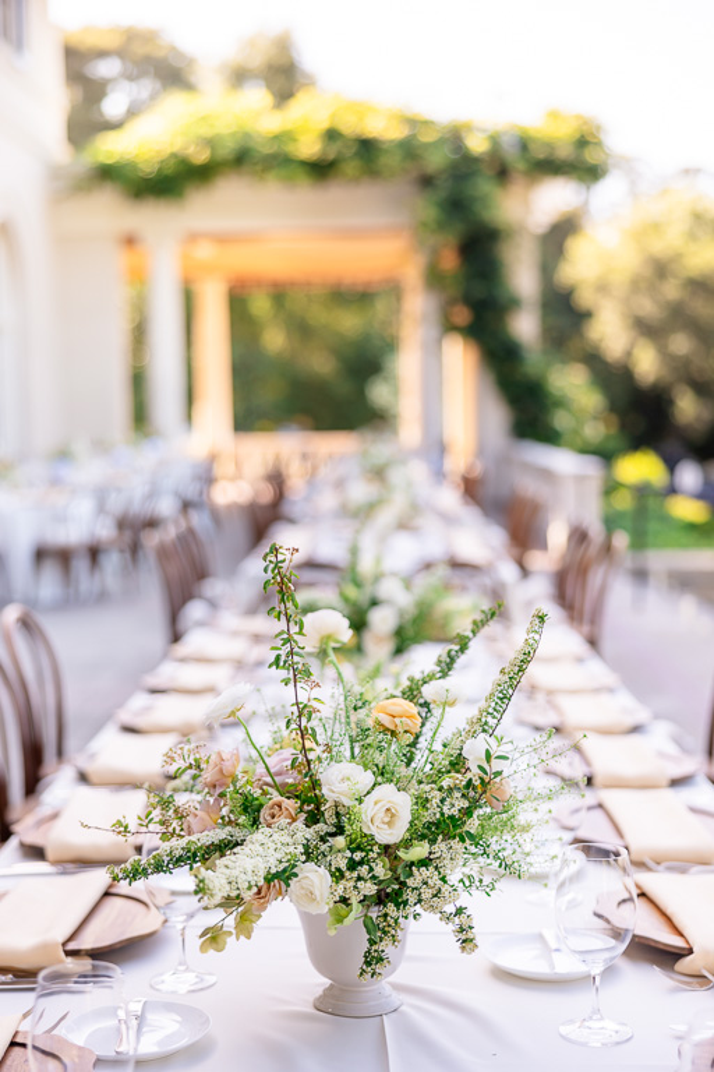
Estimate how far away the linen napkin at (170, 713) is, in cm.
317.0
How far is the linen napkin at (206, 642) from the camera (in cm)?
400.8
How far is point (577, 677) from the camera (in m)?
3.504
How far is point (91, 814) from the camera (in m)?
2.262
